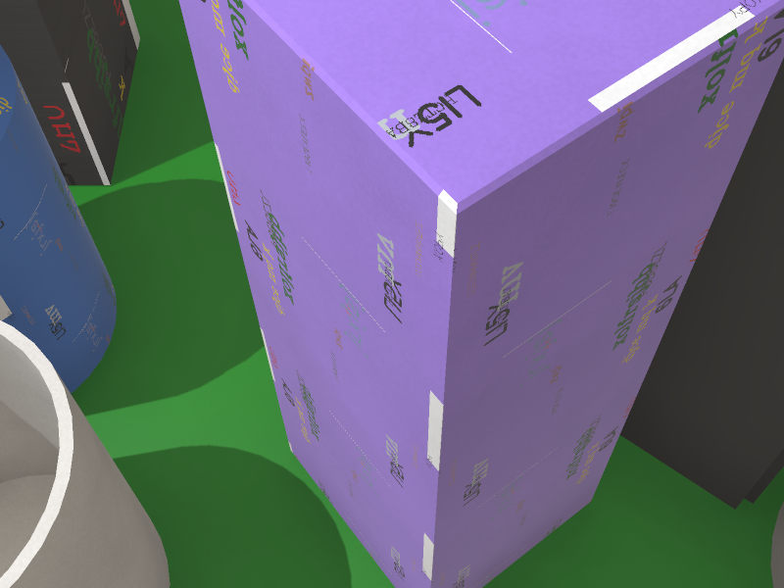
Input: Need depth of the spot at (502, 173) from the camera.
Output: Roughly 12.3 cm.
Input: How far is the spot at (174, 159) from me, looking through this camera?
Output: Roughly 39.1 cm.
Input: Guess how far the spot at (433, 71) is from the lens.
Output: Roughly 13.2 cm.
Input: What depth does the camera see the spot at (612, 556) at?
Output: Roughly 30.5 cm.
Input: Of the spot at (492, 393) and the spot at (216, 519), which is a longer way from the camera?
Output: The spot at (216, 519).
